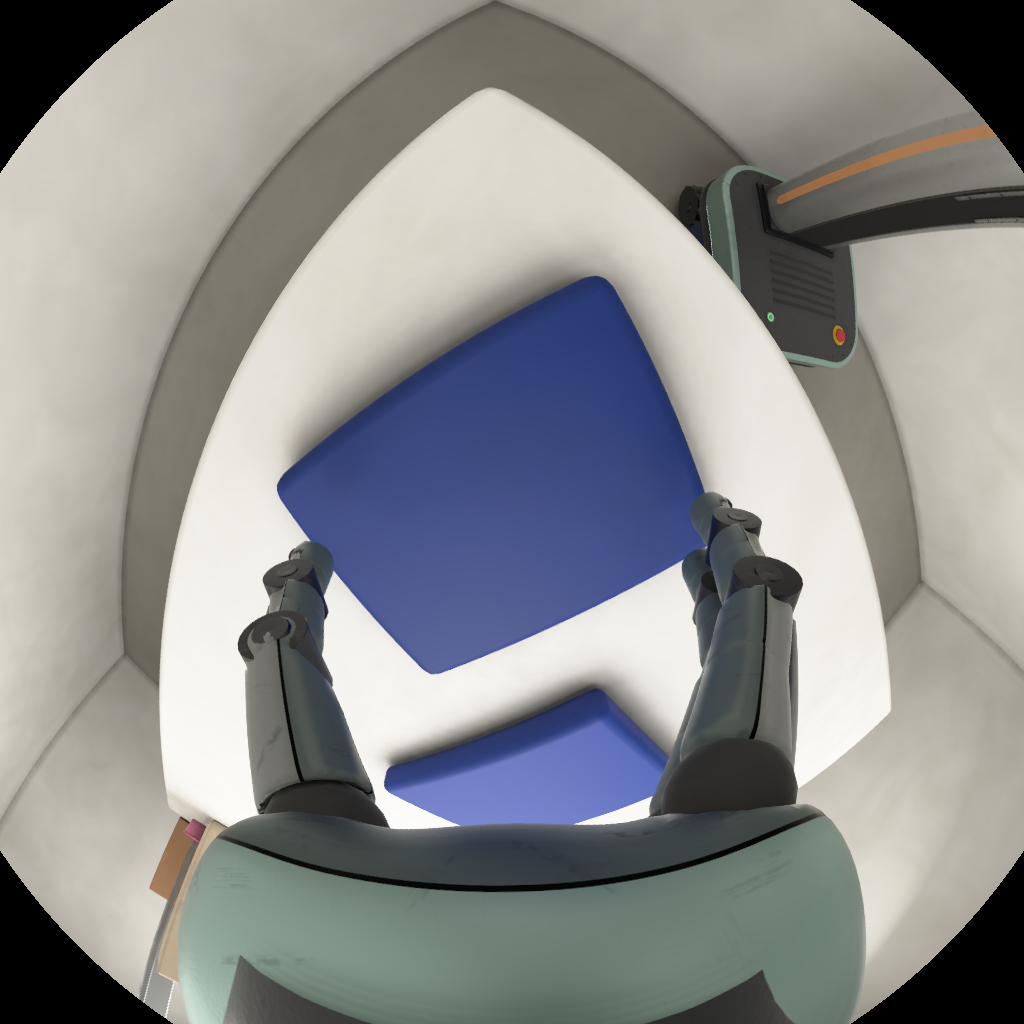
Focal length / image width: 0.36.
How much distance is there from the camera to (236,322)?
0.75m

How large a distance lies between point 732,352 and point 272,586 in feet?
0.71

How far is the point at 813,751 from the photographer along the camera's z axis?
333 millimetres

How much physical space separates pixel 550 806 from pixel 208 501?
0.36m

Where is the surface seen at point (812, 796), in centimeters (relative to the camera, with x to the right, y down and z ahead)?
(158.4, 150.0, 106.1)

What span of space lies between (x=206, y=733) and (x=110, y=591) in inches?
69.69

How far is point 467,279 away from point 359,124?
1.12 metres

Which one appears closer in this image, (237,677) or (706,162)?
(237,677)

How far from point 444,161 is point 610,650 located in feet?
0.94

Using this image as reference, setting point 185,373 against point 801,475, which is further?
point 185,373

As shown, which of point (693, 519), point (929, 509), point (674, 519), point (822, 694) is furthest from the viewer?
point (929, 509)

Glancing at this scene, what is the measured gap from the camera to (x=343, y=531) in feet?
0.52

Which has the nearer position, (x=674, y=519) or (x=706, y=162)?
(x=674, y=519)

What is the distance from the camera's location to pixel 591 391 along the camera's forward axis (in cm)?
13.7

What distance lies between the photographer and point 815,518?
187 mm

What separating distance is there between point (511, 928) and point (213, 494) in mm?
246

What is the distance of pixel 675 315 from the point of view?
5.72 inches

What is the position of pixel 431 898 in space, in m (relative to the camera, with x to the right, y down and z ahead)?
(-0.007, 0.031, 0.018)

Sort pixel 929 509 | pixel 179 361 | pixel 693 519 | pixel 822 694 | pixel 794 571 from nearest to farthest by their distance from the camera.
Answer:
pixel 794 571 < pixel 693 519 < pixel 822 694 < pixel 179 361 < pixel 929 509

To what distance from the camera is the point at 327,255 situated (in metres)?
0.13

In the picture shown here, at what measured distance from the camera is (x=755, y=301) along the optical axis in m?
0.55

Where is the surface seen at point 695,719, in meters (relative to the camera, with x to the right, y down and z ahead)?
(0.027, 0.031, 0.044)

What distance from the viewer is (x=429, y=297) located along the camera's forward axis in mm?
142
